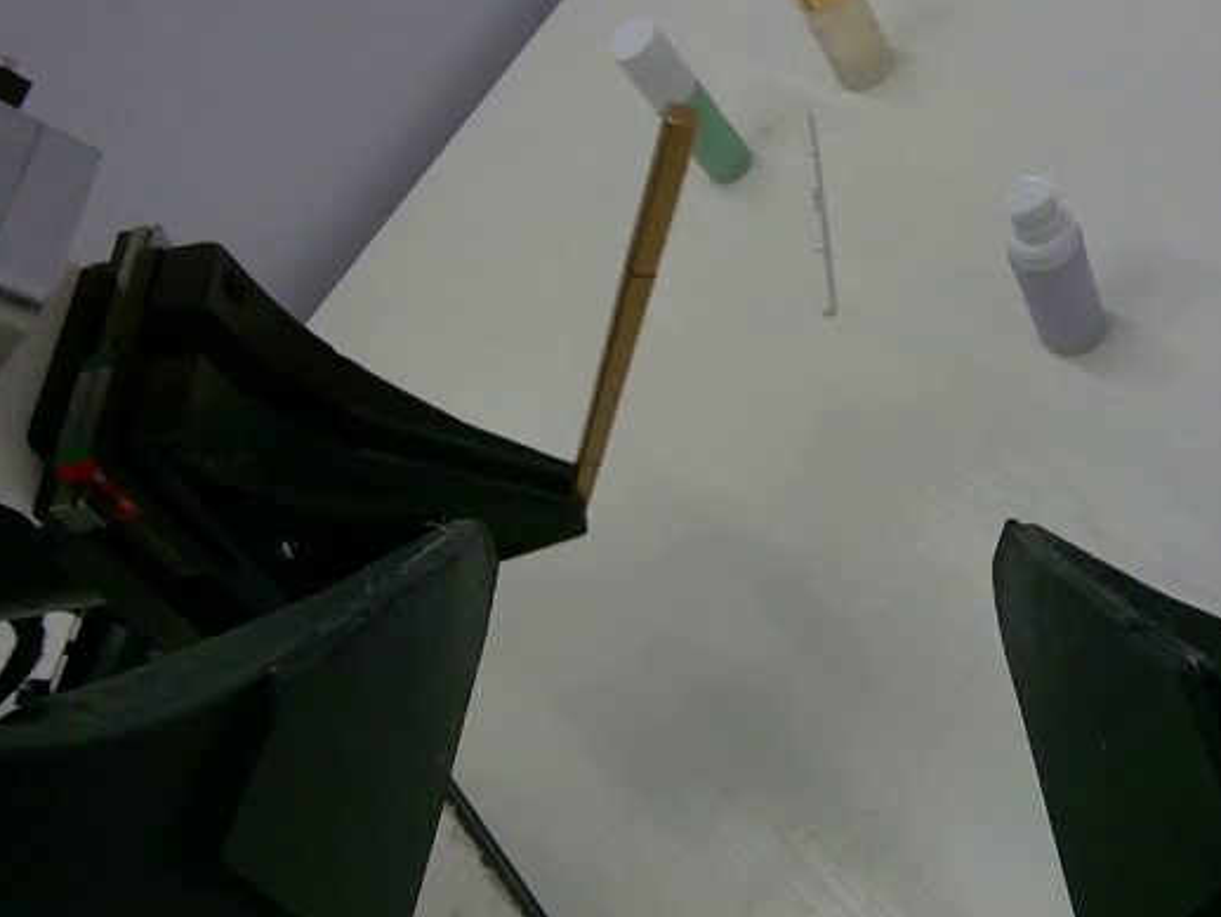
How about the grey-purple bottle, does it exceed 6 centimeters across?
no
